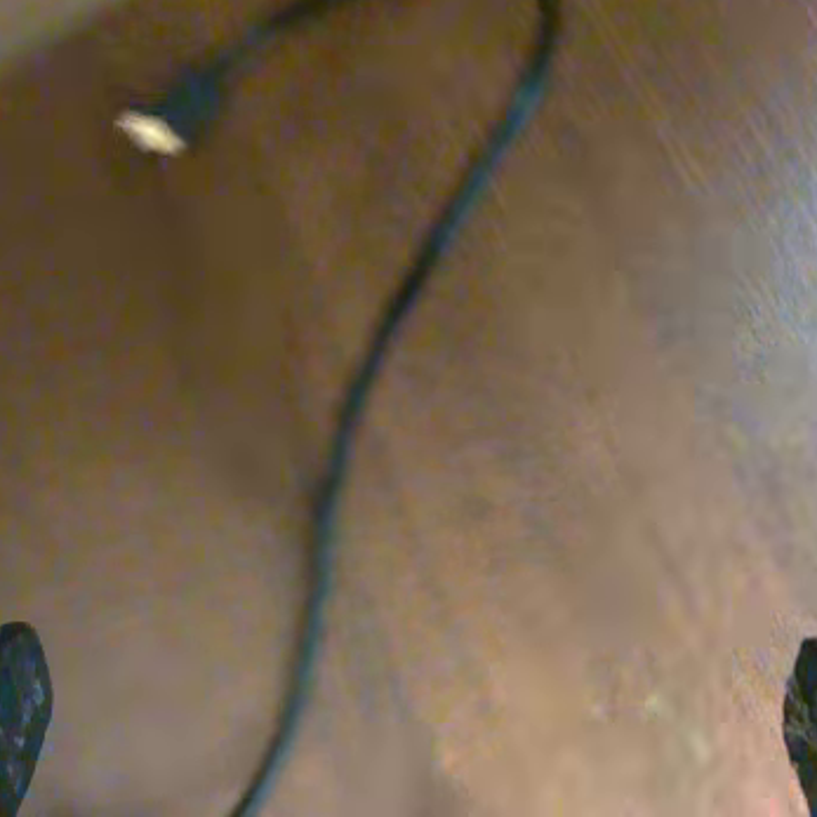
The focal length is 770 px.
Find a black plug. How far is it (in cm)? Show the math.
Location: (161, 125)
Edge pixels: (134, 144), (224, 85)
Span in the image = √((224 - 134)² + (144 - 85)²) = 108 px
True span ≈ 3.4 cm
Depth = focal length · true span / span in the image = 770 · 3.4 / 108 = 24.2 cm
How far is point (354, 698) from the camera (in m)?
0.203
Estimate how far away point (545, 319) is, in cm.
20.4
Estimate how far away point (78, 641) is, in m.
0.223
